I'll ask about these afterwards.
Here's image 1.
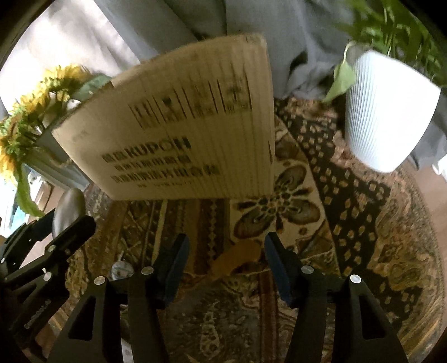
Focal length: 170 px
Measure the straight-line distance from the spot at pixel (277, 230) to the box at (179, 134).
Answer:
12.4 centimeters or so.
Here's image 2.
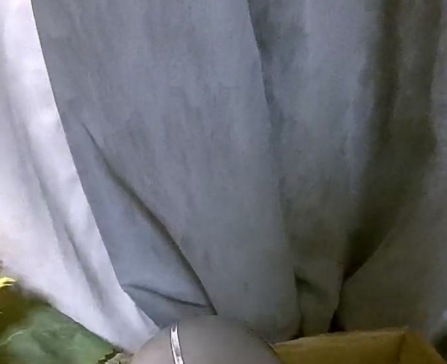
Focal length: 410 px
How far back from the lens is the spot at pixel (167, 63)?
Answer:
It's 22.9 centimeters away.
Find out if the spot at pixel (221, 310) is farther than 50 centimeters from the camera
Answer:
nope
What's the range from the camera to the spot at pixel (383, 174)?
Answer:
31.5 centimeters, roughly.
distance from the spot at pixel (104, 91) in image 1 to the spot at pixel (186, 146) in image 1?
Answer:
About 7.8 centimeters, straight-line.
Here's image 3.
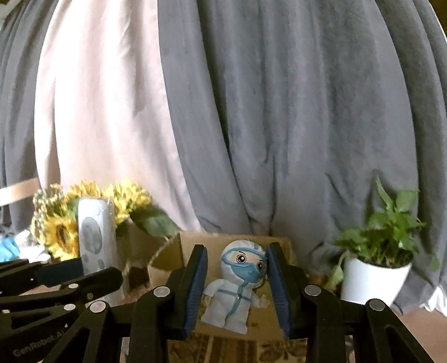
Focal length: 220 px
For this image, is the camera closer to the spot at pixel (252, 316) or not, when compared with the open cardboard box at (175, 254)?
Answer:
yep
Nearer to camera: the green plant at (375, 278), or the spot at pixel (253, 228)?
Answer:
The green plant at (375, 278) is closer.
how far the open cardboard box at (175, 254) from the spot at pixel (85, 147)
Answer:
About 35.5 centimeters, straight-line.
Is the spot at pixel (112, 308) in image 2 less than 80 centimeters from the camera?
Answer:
yep
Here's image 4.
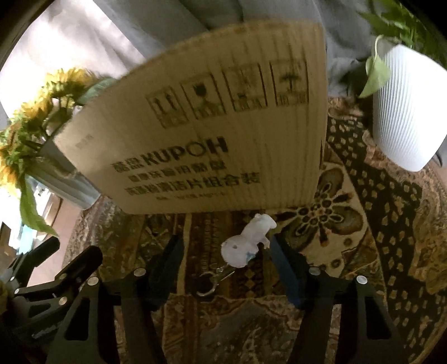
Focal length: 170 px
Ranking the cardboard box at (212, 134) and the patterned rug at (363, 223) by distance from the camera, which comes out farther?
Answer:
That's the patterned rug.
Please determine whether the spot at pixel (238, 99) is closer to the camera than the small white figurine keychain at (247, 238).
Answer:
yep
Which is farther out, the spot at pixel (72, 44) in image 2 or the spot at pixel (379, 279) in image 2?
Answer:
The spot at pixel (379, 279) in image 2 is further away.
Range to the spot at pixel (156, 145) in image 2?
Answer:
Roughly 25.5 centimeters.
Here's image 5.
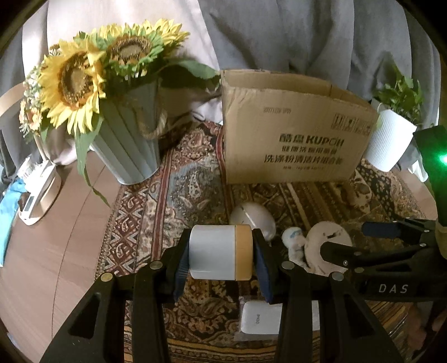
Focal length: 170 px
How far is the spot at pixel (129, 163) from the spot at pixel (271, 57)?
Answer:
Close to 33.2 centimeters.
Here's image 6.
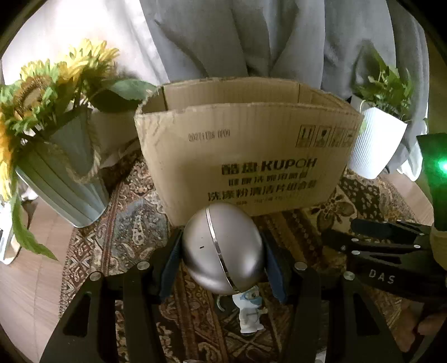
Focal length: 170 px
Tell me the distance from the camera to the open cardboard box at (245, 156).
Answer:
That's 14.8 centimeters.
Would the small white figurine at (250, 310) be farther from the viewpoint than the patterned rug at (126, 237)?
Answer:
nope
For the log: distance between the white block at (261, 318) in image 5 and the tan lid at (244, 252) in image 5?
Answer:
9.3 centimeters
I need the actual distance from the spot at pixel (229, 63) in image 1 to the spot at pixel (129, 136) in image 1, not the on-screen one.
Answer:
Around 9.4 centimeters, point to point.
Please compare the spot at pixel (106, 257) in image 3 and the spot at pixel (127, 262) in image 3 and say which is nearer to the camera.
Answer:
The spot at pixel (106, 257) in image 3 is in front.
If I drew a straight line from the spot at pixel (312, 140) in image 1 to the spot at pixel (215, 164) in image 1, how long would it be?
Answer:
It comes to 16.3 centimeters.
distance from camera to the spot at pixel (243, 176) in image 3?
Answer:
44.3 centimeters, roughly.
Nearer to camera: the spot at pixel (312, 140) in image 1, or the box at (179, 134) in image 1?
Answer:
The nearer one is the box at (179, 134) in image 1.
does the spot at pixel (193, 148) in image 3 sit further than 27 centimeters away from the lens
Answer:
yep
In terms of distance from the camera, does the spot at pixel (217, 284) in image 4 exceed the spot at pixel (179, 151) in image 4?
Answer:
yep
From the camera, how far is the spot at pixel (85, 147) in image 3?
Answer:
47.8 centimeters, roughly.
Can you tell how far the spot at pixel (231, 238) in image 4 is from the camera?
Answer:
Maybe 13.8 centimeters.
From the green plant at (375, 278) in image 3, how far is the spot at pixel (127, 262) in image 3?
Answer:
Close to 47.6 centimeters.
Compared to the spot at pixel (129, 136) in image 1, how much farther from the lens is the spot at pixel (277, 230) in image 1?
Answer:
About 4.3 centimeters.
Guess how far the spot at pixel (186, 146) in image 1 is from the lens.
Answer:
Approximately 12.7 centimeters.
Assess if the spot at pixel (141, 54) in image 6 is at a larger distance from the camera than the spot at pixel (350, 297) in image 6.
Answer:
yep
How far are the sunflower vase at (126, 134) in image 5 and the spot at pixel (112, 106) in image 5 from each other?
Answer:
About 4.9 centimeters apart.
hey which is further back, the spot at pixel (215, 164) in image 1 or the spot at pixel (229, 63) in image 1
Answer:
The spot at pixel (215, 164) in image 1, by depth.
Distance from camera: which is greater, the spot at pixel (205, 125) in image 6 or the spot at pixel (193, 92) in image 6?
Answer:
My answer is the spot at pixel (193, 92) in image 6.
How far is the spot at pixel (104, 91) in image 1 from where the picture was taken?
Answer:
That's 8.2 centimeters.
